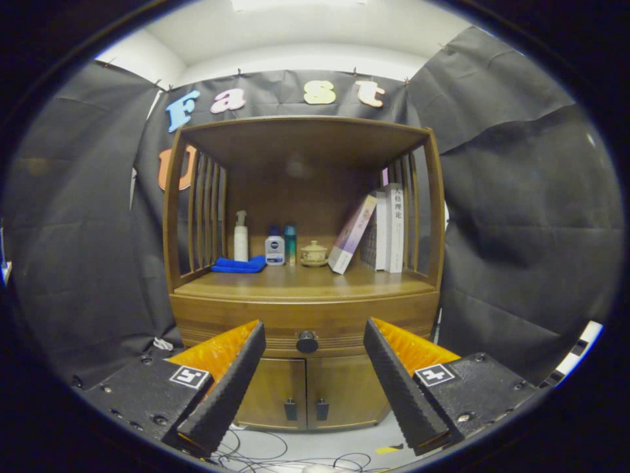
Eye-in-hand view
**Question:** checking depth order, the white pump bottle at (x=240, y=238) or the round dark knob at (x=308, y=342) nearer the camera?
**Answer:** The round dark knob sits closer.

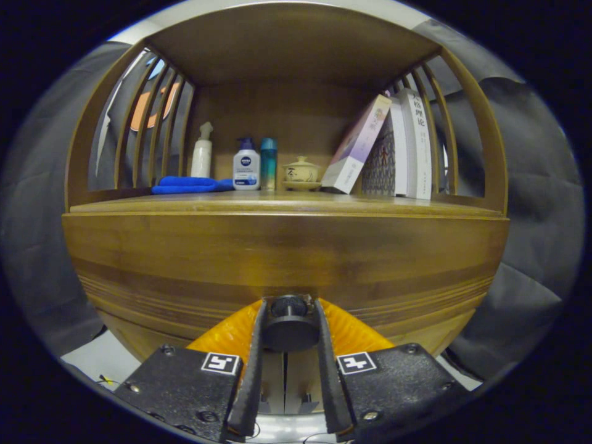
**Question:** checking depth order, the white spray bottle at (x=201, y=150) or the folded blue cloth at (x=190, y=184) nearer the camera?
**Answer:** The folded blue cloth sits closer.

